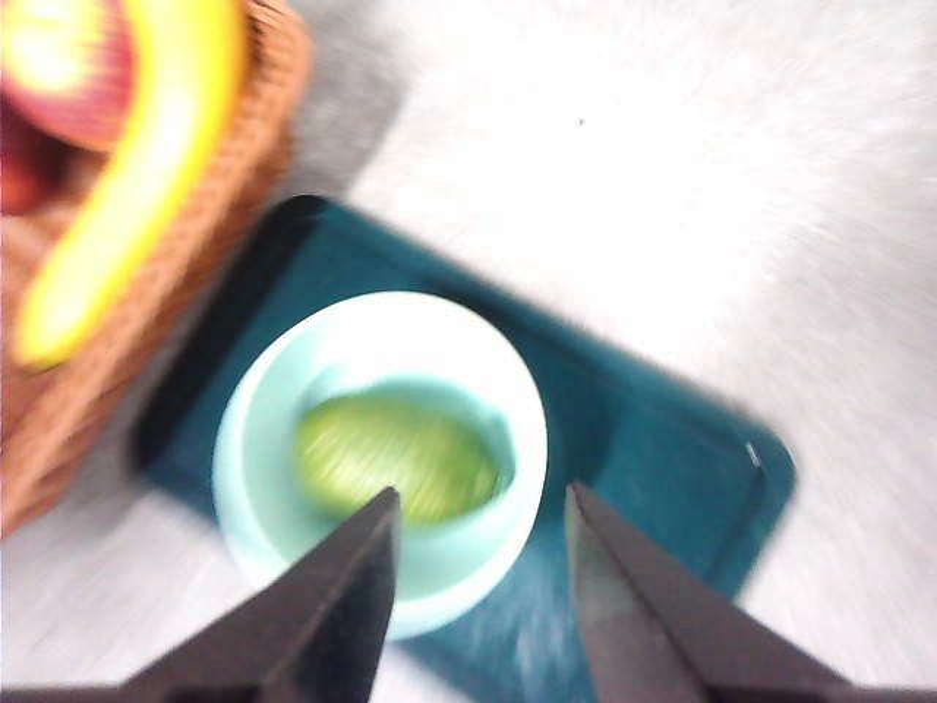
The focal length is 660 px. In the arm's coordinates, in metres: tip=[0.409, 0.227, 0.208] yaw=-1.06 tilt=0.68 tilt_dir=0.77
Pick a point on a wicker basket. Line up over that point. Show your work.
Wicker basket: pixel (56, 409)
Where the gripper would land: (556, 525)
Offset right in the image ≈ -0.187 m
Offset up in the image ≈ 0.041 m
Image right, in the arm's axes = (cos(yaw), sin(yaw)) = (cos(-1.06), sin(-1.06)) = (0.489, -0.872)
Image up, in the arm's axes = (-sin(yaw), cos(yaw)) = (0.872, 0.489)
Move = offset right * image right + offset up * image up = -0.187 * (0.489, -0.872) + 0.041 * (0.872, 0.489) = (-0.056, 0.183) m
Goal = tip + move = (0.409, 0.227) + (-0.056, 0.183) = (0.353, 0.410) m
Distance to move = sqrt((-0.056)^2 + 0.183^2) = 0.191 m
Lined up before the move (within 0.02 m)? 0.191 >= 0.02, so no
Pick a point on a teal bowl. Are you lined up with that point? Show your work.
Teal bowl: pixel (372, 340)
Where the gripper would land: (556, 525)
Offset right in the image ≈ -0.067 m
Offset up in the image ≈ 0.070 m
Image right, in the arm's axes = (cos(yaw), sin(yaw)) = (cos(-1.06), sin(-1.06)) = (0.489, -0.872)
Image up, in the arm's axes = (-sin(yaw), cos(yaw)) = (0.872, 0.489)
Move = offset right * image right + offset up * image up = -0.067 * (0.489, -0.872) + 0.070 * (0.872, 0.489) = (0.028, 0.093) m
Goal = tip + move = (0.409, 0.227) + (0.028, 0.093) = (0.437, 0.320) m
Distance to move = sqrt(0.028^2 + 0.093^2) = 0.097 m
Lined up (within 0.02 m)? 0.097 >= 0.02, so no
